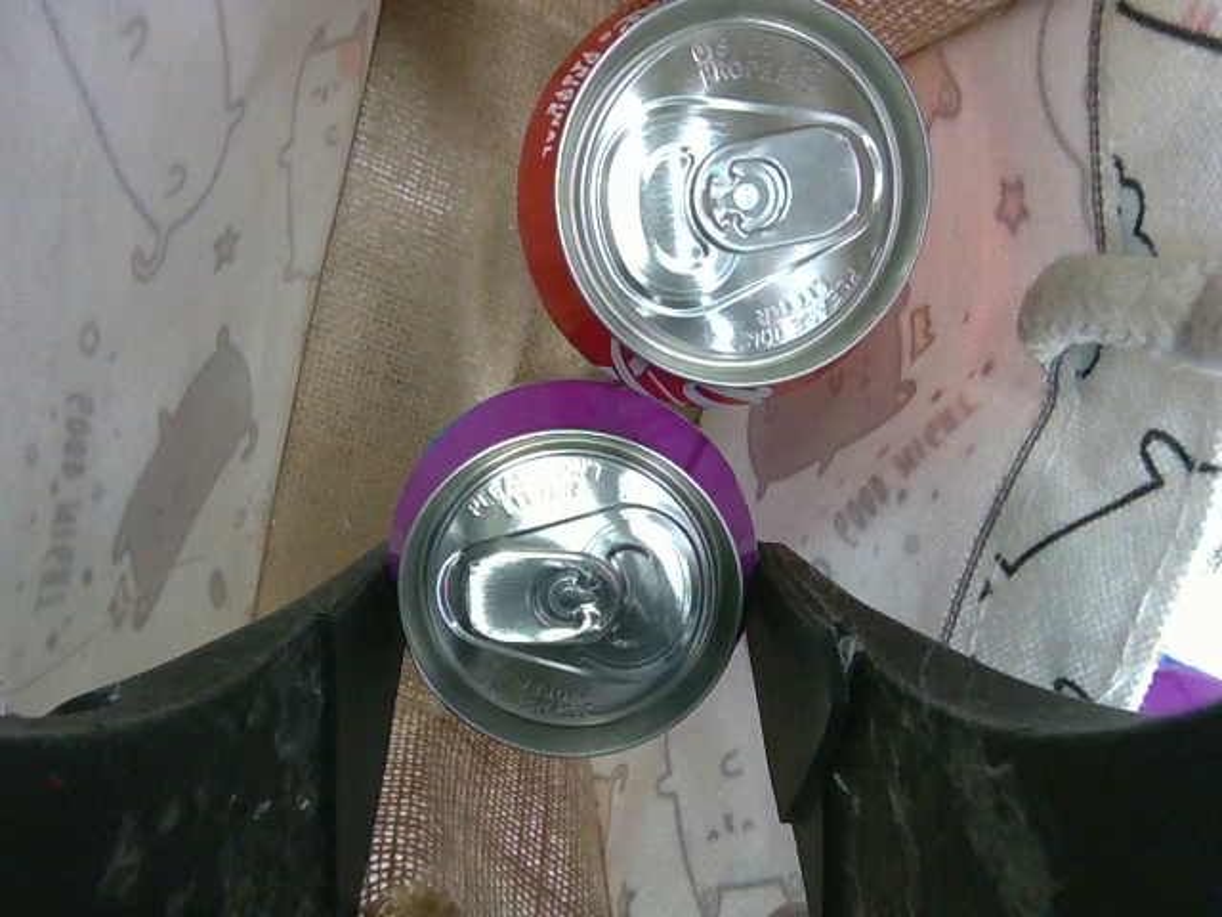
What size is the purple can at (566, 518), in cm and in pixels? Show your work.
Physical size ≈ 6.0 cm
Edges: (542, 382), (609, 750)
Size in the image = √((609 − 542)² + (750 − 382)²) = 374 px
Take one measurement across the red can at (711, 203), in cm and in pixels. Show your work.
Physical size ≈ 5.8 cm
Edges: (520, 203), (928, 203)
Size in the image = 928 − 520 = 408 px
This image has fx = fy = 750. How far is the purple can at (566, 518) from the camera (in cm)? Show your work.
Distance = focal length × physical size / size in the image = 750 × 6.0 / 374 = 12.0 cm
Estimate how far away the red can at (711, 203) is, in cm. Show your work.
Distance = focal length × physical size / size in the image = 750 × 5.8 / 408 = 10.7 cm
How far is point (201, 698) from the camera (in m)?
0.07
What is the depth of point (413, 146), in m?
0.20
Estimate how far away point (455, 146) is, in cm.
20.4
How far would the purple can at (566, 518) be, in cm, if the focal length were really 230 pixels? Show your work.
Distance = focal length × physical size / size in the image = 230 × 6.0 / 374 = 3.7 cm
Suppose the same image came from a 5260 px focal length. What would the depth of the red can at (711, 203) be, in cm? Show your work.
Distance = focal length × physical size / size in the image = 5260 × 5.8 / 408 = 74.8 cm
